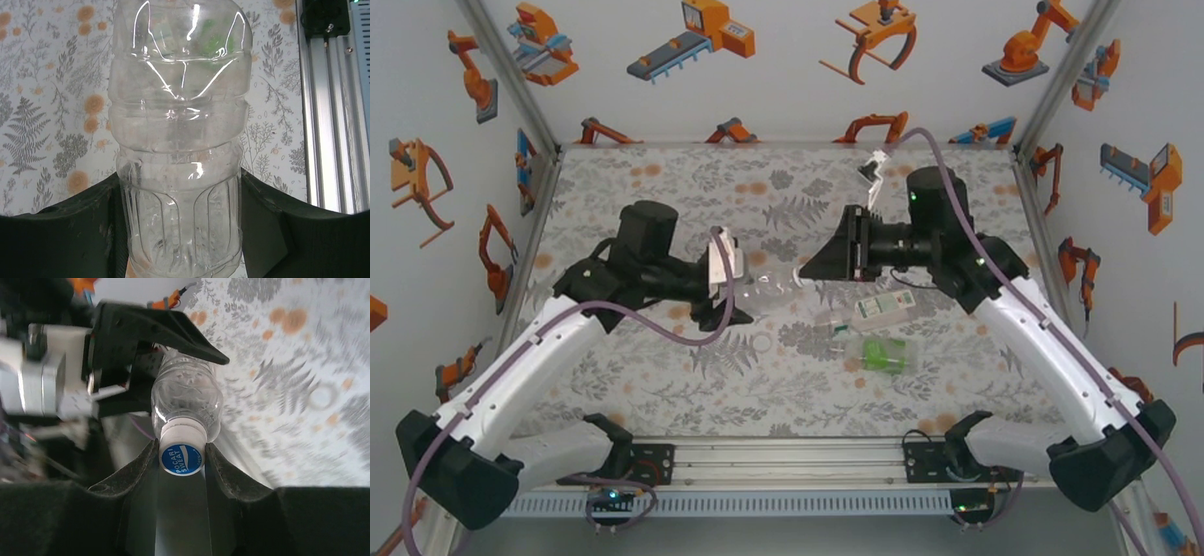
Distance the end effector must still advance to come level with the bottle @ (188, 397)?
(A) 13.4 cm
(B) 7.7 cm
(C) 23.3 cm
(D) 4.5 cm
(D)
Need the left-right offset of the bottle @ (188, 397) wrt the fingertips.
right: 0.3 cm
